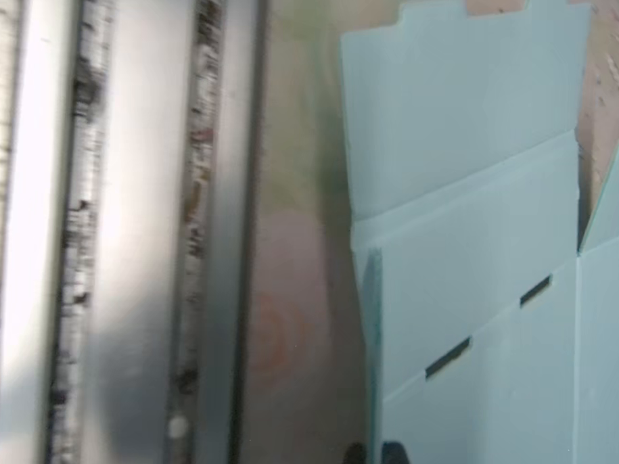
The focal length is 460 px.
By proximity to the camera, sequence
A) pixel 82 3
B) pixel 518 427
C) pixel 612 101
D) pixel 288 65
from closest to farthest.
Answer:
1. pixel 82 3
2. pixel 288 65
3. pixel 518 427
4. pixel 612 101

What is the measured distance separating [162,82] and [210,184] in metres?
0.03

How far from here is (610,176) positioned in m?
0.19

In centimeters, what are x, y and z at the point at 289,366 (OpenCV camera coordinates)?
(-0.5, 4.1, 15.4)

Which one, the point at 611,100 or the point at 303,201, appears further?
the point at 611,100

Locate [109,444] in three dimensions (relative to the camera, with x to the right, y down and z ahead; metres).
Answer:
(-0.053, 0.054, 0.137)

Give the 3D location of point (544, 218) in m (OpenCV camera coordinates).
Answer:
(0.095, -0.005, 0.172)

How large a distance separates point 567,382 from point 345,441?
0.336 feet

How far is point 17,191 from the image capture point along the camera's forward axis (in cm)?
12.5

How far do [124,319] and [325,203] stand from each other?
0.07m

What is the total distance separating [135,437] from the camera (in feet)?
0.46

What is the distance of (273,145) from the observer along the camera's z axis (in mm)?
147

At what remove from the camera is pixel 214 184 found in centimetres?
14.2

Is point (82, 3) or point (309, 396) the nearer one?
point (82, 3)

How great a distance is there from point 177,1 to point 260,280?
8.1 centimetres

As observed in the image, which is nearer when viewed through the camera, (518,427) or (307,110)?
(307,110)

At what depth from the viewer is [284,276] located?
151mm

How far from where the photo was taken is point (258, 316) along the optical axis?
149 mm

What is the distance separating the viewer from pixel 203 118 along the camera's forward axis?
14.0 cm

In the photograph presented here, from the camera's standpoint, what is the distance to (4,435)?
0.418ft

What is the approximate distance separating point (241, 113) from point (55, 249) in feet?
0.20

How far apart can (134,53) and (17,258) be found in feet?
0.19

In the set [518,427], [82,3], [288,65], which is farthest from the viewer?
[518,427]
